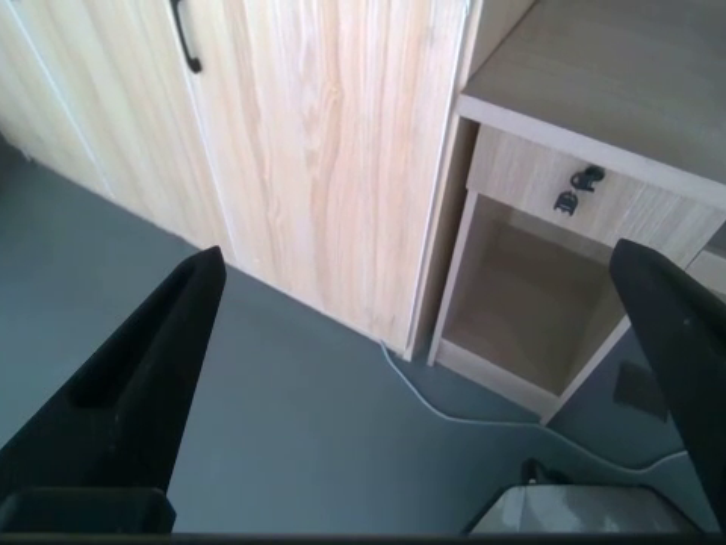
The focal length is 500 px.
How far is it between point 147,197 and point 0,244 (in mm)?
519

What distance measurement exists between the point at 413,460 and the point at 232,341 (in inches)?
19.84

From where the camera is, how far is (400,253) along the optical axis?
2.787 feet

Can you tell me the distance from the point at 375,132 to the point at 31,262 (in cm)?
110.4

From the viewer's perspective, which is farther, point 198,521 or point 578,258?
point 578,258

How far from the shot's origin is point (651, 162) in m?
0.53

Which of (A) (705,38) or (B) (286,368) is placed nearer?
(A) (705,38)

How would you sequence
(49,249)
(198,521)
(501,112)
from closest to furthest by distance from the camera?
(501,112)
(198,521)
(49,249)

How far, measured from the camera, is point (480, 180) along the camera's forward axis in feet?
2.22

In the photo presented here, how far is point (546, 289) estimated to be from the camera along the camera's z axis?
1.13 metres

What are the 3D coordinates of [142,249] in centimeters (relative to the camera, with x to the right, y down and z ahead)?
(-60.0, -6.2, 135.3)

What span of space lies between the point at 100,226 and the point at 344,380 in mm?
834

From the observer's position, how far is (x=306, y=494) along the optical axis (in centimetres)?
98.2

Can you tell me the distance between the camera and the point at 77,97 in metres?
1.02

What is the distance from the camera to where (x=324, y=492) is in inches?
38.77

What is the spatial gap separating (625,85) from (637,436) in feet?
2.56

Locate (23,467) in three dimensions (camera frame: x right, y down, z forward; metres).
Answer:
(-0.049, 0.028, 0.071)

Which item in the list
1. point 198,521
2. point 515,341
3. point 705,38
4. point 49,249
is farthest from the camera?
point 49,249

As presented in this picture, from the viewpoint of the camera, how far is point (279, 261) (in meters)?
1.06

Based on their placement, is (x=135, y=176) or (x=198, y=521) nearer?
(x=198, y=521)

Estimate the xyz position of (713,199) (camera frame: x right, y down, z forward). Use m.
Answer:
(0.373, -0.078, 0.523)

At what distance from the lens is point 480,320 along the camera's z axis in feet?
3.53

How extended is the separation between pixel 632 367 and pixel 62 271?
4.714ft
